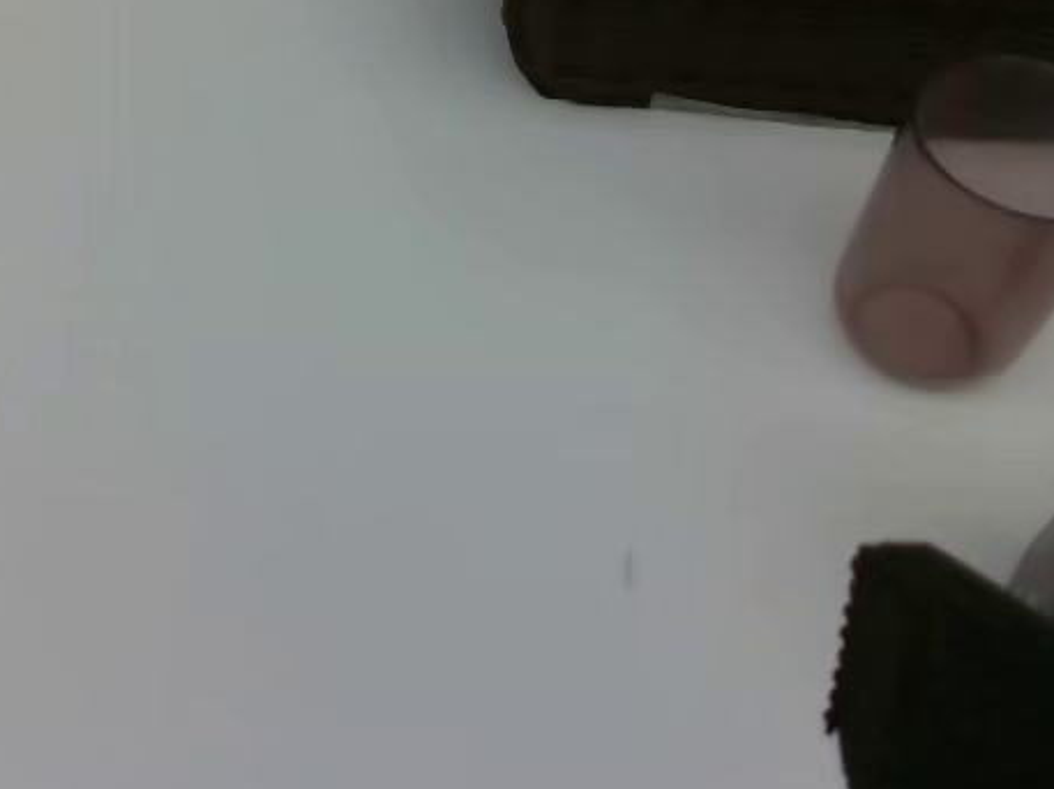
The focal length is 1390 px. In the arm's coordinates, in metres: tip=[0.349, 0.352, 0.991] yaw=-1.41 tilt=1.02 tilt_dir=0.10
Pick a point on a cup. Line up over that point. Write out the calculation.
Cup: at (960, 257)
Spot straight below the gripper: below the image
Gap right in the image ~ 0.200 m
Gap up in the image ~ 0.192 m
Image right, in the arm's axes = (cos(yaw), sin(yaw)) = (cos(-1.41), sin(-1.41)) = (0.160, -0.987)
Image up, in the arm's axes = (-sin(yaw), cos(yaw)) = (0.987, 0.160)
Move = gap right * image right + gap up * image up = 0.200 * (0.160, -0.987) + 0.192 * (0.987, 0.160) = (0.222, -0.167) m
Target = tip + move = (0.349, 0.352) + (0.222, -0.167) = (0.571, 0.185) m
Distance to move = sqrt(0.222**2 + (-0.167)**2) = 0.278 m
Already lined up (within 0.02 m)? 0.278 >= 0.02, so no
